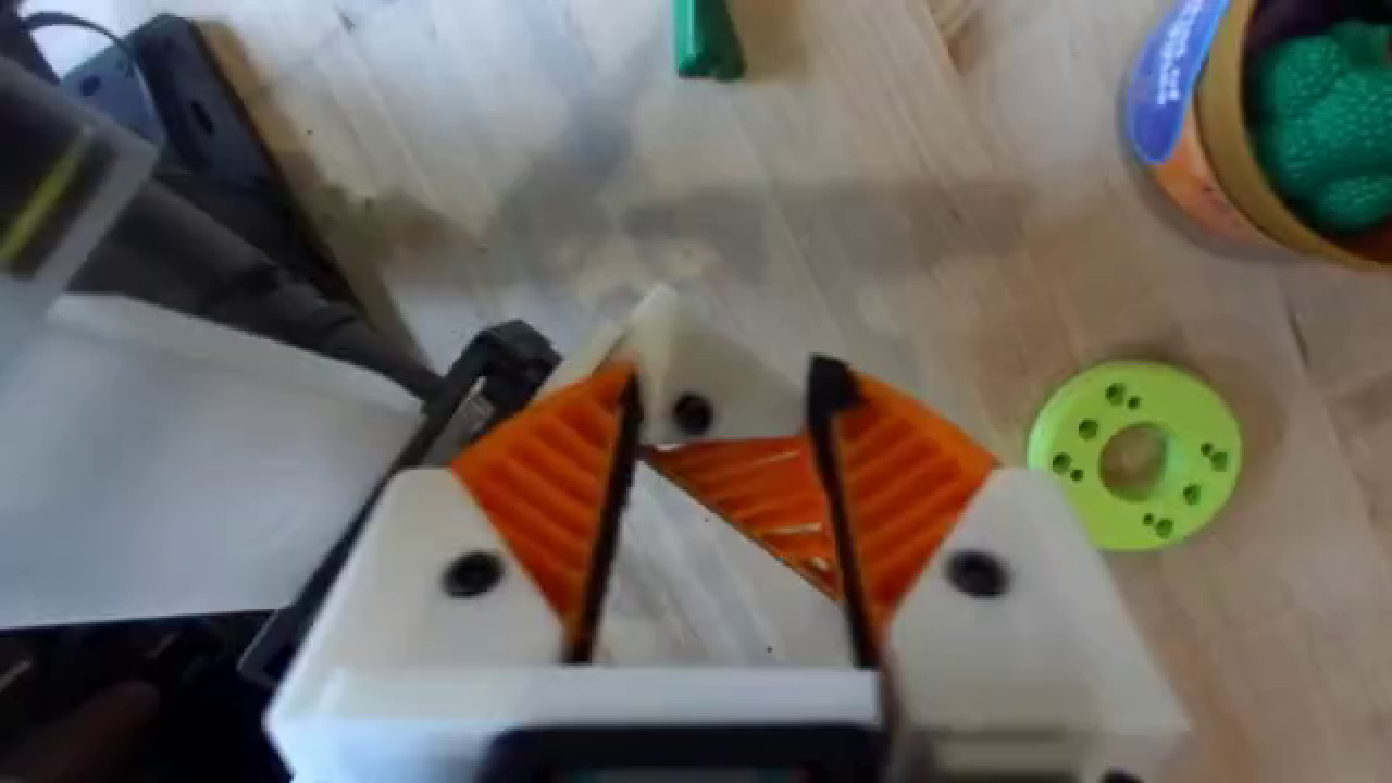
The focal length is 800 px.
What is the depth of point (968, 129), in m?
0.348
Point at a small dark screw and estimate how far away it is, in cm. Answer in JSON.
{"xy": [692, 414], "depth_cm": 20.6}
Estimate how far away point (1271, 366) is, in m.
0.363
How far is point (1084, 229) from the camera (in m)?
0.354
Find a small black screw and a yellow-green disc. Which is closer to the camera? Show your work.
Small black screw: at (979, 575), depth ≈ 14.3 cm
Yellow-green disc: at (1127, 399), depth ≈ 35.0 cm
Comparison: 14.3 < 35.0
Closer: small black screw
